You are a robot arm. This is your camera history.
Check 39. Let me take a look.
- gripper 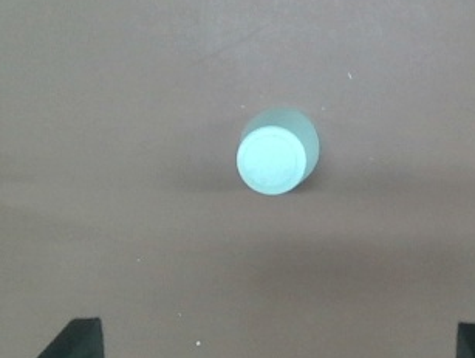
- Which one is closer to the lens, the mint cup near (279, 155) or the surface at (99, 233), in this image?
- The mint cup near (279, 155)
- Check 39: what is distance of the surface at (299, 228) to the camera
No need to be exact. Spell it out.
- Fifty-eight centimetres
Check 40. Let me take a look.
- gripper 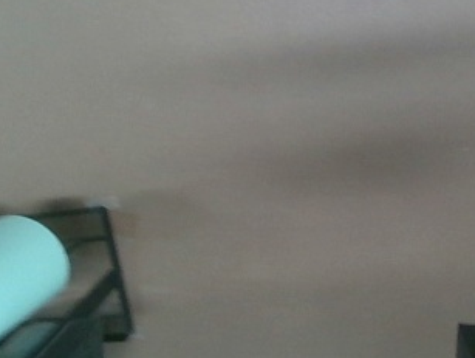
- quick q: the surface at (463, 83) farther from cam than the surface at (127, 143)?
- No
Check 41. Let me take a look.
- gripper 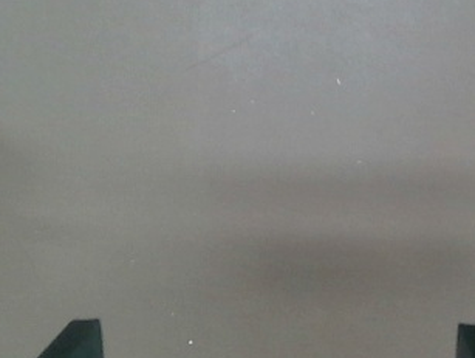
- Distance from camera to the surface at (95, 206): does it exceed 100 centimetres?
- No
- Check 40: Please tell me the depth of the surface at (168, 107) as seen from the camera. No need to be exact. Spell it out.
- Fifty-four centimetres
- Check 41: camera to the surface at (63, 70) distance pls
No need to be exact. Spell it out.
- Sixty centimetres
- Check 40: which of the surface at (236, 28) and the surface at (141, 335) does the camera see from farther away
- The surface at (141, 335)
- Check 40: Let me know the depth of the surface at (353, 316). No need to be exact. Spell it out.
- Fifty-six centimetres
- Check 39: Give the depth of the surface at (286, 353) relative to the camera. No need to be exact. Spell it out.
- Sixty-one centimetres
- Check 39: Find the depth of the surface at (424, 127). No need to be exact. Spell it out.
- Fifty-four centimetres
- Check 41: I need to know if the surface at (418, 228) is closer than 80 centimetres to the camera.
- Yes
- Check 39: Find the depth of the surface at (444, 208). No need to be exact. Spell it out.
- Fifty-six centimetres
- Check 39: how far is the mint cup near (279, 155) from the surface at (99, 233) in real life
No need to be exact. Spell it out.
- Twenty-two centimetres
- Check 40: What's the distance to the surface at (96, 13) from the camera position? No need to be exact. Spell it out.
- Fifty-two centimetres
